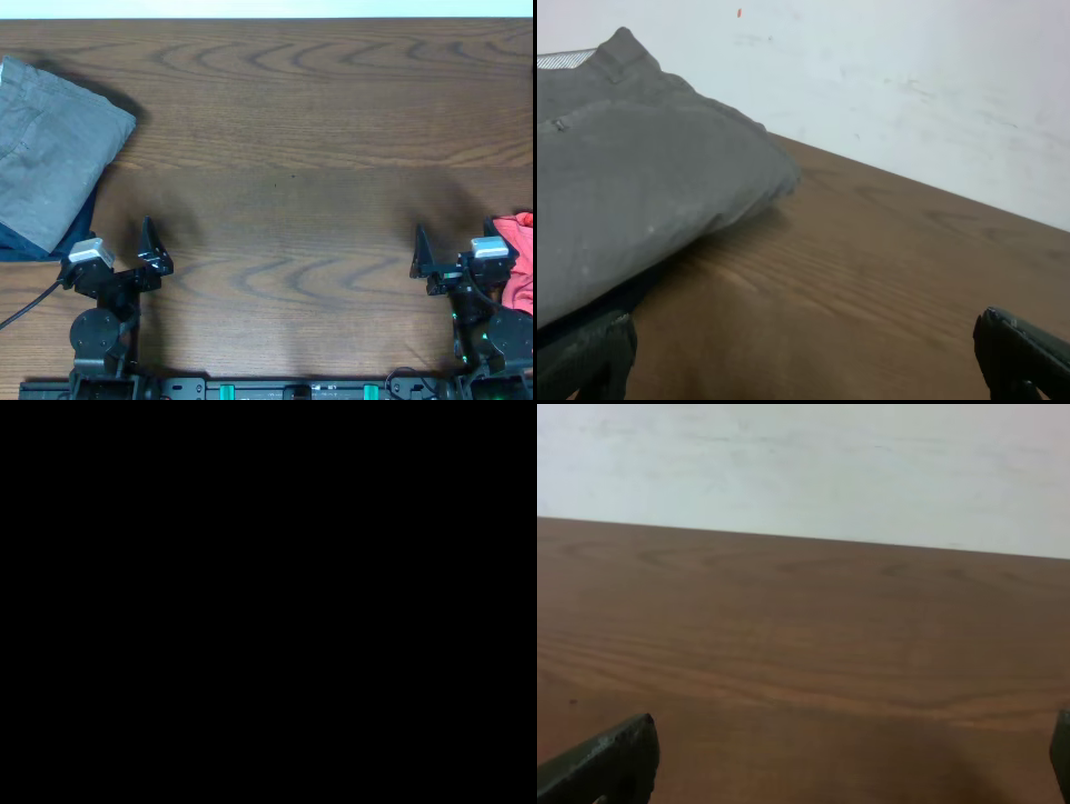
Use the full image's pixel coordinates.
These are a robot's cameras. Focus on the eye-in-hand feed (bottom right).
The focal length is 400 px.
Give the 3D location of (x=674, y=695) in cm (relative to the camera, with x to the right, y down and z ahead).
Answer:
(-10.4, 7.5, 34.4)

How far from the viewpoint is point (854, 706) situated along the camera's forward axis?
0.328 meters

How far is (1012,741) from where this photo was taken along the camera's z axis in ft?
0.956

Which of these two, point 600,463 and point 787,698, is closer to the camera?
point 787,698

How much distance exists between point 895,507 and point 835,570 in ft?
0.445

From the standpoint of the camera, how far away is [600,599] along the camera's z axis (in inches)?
18.76

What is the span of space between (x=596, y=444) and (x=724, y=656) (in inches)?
16.64

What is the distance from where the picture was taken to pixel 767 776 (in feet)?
0.910

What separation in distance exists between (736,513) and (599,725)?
15.03 inches

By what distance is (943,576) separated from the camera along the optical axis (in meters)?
0.515

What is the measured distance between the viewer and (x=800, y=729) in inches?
12.22

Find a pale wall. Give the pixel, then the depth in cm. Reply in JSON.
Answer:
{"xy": [855, 451], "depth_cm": 53.9}

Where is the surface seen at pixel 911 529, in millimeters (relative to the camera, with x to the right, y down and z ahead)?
(162, -110, 579)

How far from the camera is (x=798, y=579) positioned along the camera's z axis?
0.513 meters

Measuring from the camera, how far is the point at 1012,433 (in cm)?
48.7

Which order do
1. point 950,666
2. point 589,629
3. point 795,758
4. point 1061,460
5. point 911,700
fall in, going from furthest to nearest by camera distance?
point 1061,460 → point 589,629 → point 950,666 → point 911,700 → point 795,758

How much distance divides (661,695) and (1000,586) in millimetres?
408

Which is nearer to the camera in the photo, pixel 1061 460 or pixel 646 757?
pixel 646 757
